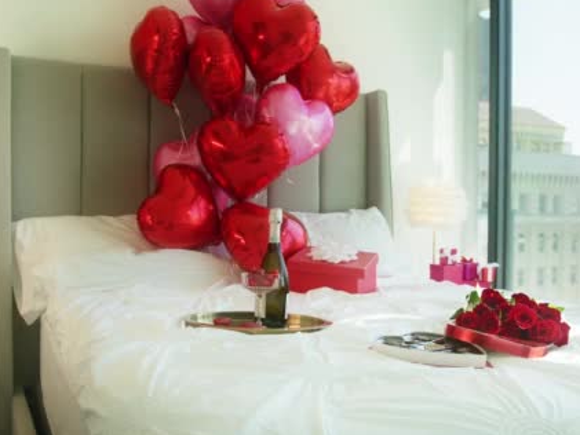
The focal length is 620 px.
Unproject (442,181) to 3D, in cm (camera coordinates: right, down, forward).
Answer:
(79, -19, 320)

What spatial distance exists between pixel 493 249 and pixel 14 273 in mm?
2413

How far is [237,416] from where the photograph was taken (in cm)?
90

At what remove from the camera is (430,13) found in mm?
3449

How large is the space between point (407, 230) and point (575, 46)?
4.06ft

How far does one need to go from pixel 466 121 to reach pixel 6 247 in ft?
8.31

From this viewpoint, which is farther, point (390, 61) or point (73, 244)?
point (390, 61)

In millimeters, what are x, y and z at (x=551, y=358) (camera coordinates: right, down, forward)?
(506, 273, 1192)

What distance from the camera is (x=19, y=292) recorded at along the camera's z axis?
6.94ft

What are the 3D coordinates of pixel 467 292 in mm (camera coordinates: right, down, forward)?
(610, 258, 2122)

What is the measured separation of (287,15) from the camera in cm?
216

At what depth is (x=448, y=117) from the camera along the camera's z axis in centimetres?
352

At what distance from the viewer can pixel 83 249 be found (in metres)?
2.09

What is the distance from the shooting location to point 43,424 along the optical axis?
6.57 feet

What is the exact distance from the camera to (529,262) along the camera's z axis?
3361 mm

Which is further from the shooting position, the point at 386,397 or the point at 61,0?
the point at 61,0

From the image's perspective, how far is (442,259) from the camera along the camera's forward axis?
2.92 meters

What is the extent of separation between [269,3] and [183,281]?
1009mm

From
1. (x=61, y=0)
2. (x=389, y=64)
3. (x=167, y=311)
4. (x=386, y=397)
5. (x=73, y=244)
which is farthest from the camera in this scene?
(x=389, y=64)

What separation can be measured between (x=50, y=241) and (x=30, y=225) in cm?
13

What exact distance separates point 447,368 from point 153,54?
155 centimetres

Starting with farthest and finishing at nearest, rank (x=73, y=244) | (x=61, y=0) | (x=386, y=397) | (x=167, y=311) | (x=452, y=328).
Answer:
(x=61, y=0) > (x=73, y=244) > (x=167, y=311) > (x=452, y=328) > (x=386, y=397)

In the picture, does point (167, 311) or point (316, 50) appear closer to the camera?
point (167, 311)
